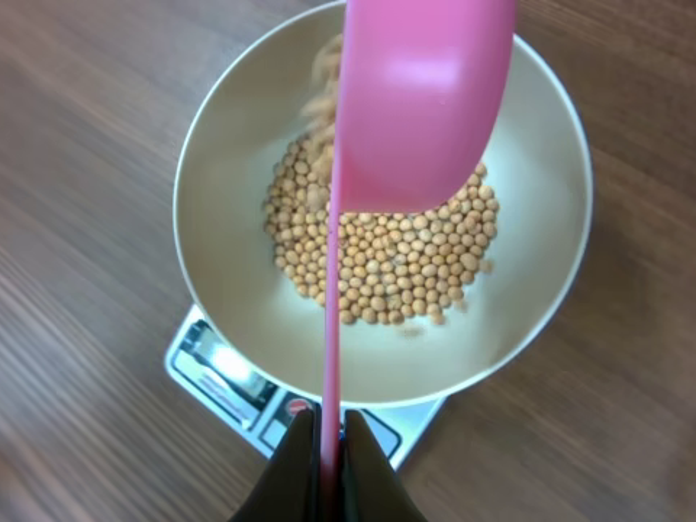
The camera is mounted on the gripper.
How far back from the lens is pixel (582,309) in mm?
Answer:
262 millimetres.
What's the range from the camera to pixel (292,451) in mm?
Answer:
73 millimetres.
Pick the farther one: pixel (541,144) or pixel (686,400).
Answer:
Pixel (686,400).
Tell me the distance between the camera and pixel (551,64). (in mm)
Answer:
278 millimetres.
